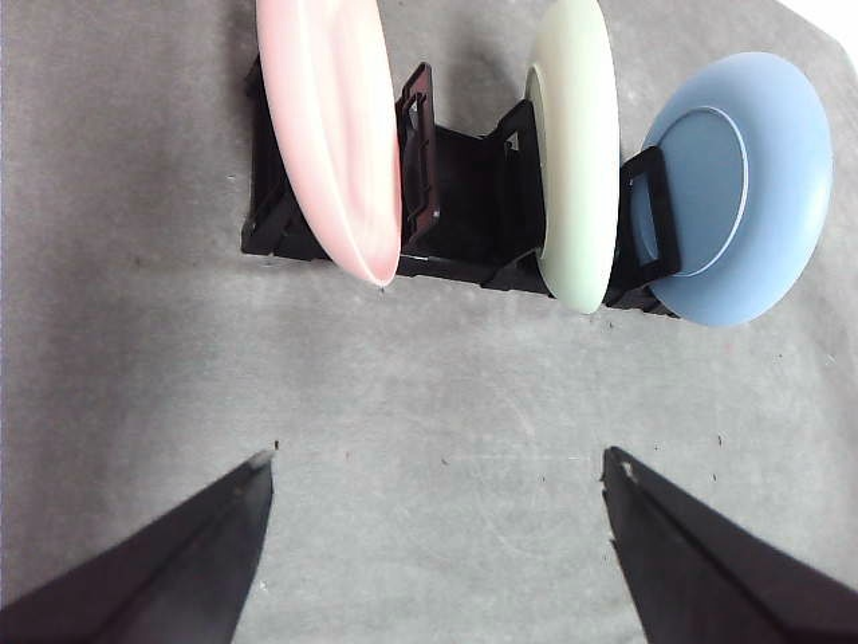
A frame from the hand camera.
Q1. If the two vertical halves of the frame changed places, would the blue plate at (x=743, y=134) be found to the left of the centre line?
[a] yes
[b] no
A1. a

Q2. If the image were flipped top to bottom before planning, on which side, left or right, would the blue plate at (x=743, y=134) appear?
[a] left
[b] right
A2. b

